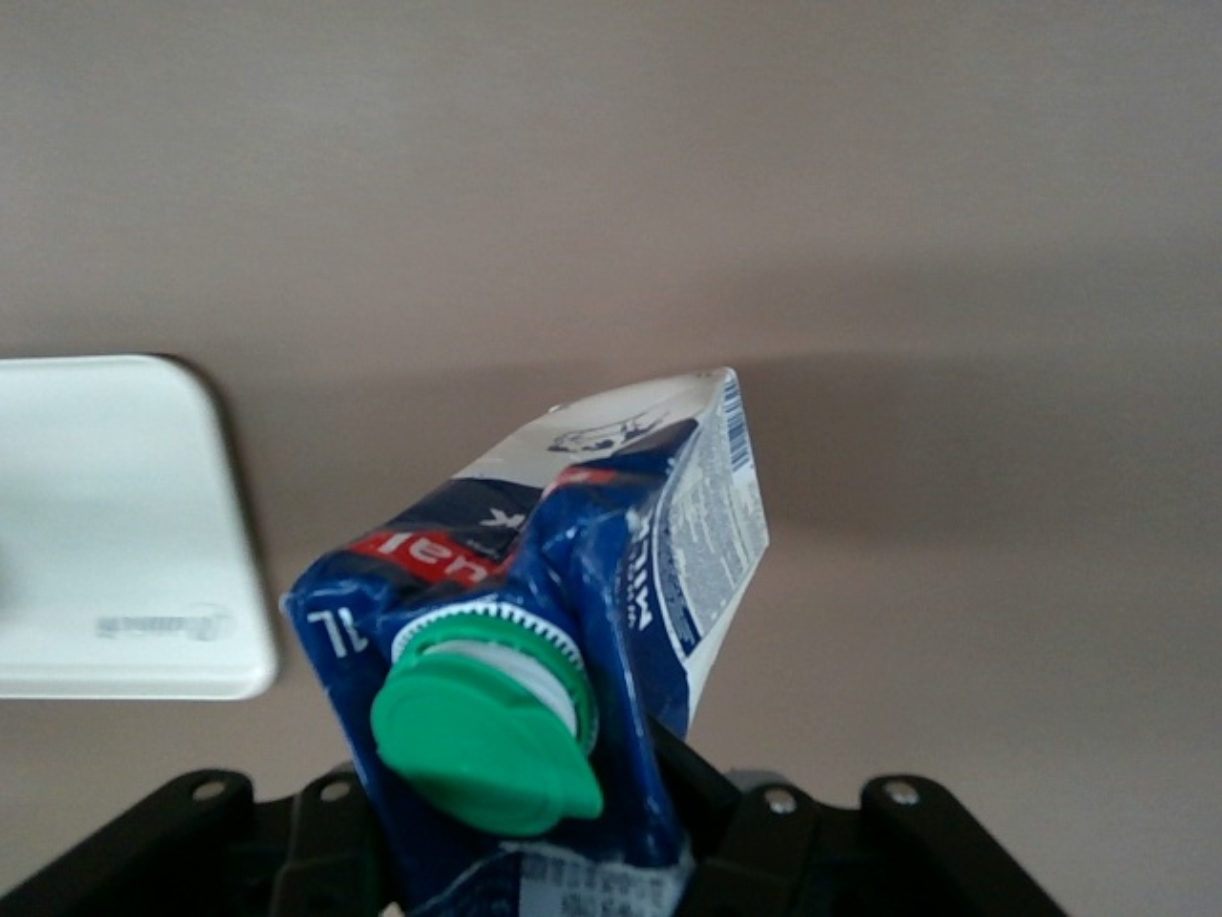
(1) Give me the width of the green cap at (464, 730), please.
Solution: Something like 3.3 cm.
